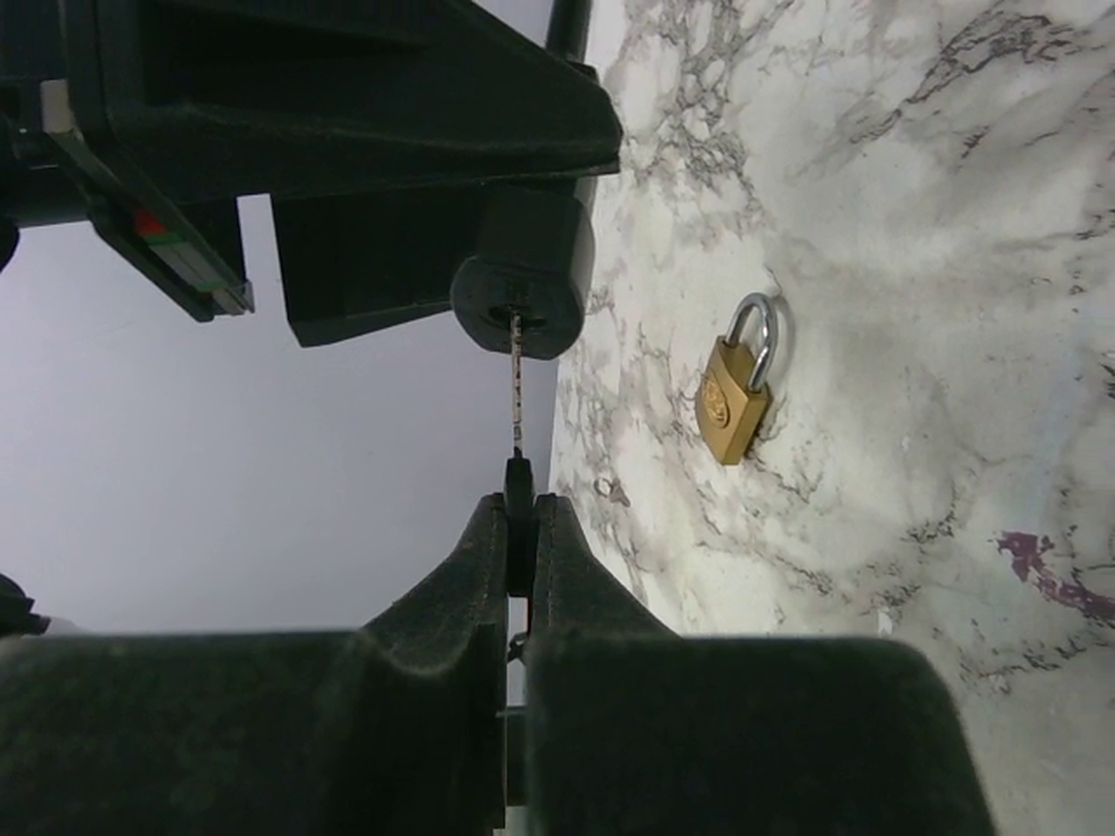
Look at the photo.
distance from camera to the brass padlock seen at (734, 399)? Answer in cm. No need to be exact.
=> roughly 23cm
